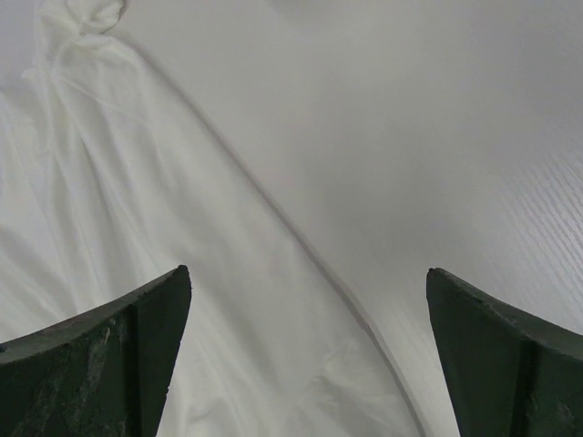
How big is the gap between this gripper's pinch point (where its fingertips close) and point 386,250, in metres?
0.11

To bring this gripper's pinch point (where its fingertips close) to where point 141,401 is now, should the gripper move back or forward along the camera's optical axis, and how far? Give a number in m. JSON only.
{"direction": "back", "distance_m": 0.040}

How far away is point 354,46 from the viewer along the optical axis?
25.5 centimetres

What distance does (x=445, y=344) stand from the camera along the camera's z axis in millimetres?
124

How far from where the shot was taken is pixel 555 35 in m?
0.20

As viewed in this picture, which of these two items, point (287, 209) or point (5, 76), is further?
point (5, 76)

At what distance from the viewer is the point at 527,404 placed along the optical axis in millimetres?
76

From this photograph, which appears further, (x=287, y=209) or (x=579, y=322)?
(x=287, y=209)

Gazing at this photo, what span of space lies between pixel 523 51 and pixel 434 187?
3.48 inches

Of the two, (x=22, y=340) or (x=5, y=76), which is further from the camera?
(x=5, y=76)

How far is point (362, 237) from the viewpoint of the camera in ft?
0.81

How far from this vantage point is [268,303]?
0.28 meters

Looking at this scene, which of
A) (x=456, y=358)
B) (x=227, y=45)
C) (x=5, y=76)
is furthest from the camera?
(x=5, y=76)

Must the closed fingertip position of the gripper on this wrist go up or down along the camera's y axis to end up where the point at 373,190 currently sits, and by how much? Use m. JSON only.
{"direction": "up", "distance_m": 0.039}

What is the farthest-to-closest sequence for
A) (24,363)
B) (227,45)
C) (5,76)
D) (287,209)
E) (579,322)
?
(5,76) → (227,45) → (287,209) → (579,322) → (24,363)

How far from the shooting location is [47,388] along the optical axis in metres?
0.07

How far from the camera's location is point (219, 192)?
30.0cm

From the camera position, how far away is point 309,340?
0.26m

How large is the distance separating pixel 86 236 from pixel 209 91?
0.575 feet

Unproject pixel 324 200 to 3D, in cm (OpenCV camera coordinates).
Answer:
(2.2, -1.2, 26.1)

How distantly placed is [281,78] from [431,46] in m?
0.10

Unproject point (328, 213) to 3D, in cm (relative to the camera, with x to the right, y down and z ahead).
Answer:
(2.5, -0.3, 25.9)

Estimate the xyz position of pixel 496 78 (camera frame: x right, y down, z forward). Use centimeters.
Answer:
(11.7, -8.0, 21.5)

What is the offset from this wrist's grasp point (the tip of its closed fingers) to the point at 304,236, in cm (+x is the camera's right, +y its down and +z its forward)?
(0.3, -0.9, 11.8)

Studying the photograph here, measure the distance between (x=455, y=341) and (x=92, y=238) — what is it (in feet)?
1.10

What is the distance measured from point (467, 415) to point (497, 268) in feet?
0.42

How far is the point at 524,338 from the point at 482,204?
0.504 ft
